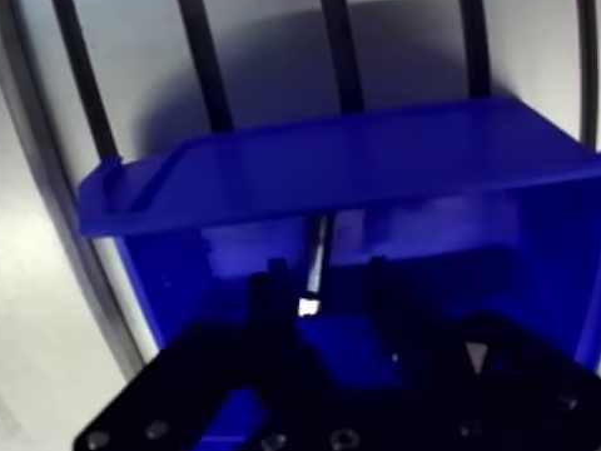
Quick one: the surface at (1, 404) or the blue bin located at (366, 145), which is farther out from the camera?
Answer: The surface at (1, 404).
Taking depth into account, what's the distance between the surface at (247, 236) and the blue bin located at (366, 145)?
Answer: Approximately 2.9 inches.
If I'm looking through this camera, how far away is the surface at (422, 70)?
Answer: Approximately 6.6 inches.
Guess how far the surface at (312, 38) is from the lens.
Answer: Approximately 6.4 inches.
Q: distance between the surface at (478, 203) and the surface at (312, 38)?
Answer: Approximately 3.7 inches.
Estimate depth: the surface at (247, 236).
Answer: Approximately 7.8 inches.
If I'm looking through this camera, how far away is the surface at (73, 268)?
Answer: Approximately 7.9 inches.
